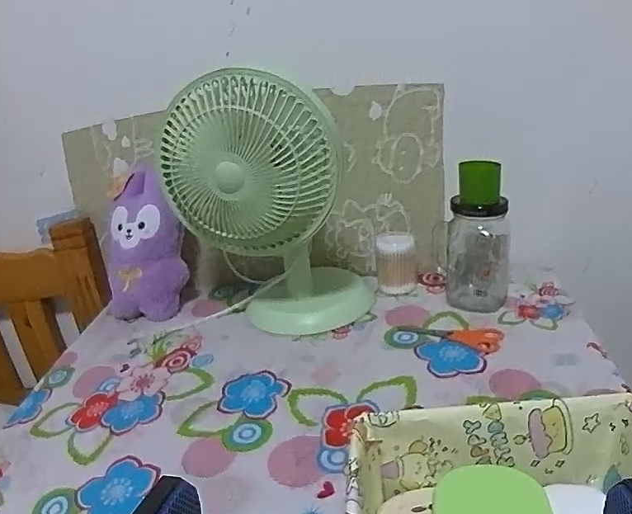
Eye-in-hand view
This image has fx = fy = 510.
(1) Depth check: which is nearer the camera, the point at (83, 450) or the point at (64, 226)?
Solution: the point at (83, 450)
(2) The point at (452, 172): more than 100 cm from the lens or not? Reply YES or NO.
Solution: NO
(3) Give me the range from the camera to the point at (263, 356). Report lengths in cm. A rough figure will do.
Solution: 59 cm
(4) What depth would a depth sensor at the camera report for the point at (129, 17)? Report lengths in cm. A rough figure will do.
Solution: 68 cm
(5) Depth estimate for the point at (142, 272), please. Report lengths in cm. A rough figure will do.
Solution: 70 cm
